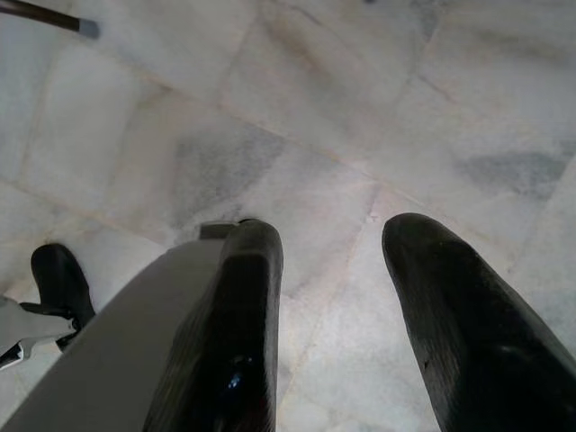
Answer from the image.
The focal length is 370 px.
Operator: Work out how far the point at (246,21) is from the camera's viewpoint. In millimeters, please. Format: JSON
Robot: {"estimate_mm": 610}
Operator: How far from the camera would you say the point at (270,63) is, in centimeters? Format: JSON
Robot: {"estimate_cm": 61.5}
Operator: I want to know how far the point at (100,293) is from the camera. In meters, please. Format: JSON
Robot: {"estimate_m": 0.629}
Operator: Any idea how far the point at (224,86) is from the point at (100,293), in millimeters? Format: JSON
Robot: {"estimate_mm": 416}
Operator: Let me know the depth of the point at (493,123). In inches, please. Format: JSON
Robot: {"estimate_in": 25.0}
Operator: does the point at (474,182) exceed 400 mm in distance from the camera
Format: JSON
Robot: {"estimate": true}
